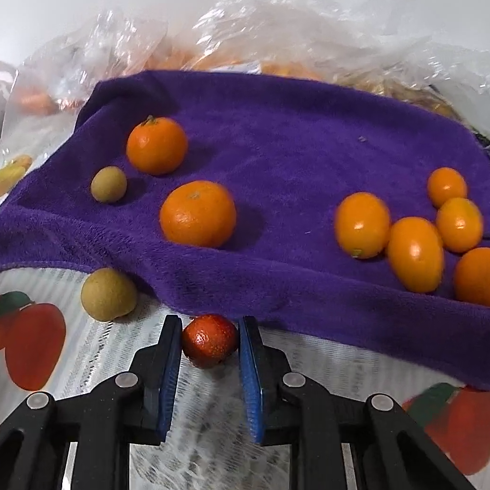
Q: Please check if the red fruit located at <210, 339>'s width goes beyond 0.9 centimetres. (Y/N)
A: Y.
Q: Please report the distance between the lens and the red fruit located at <210, 339>.
A: 10.5 centimetres.
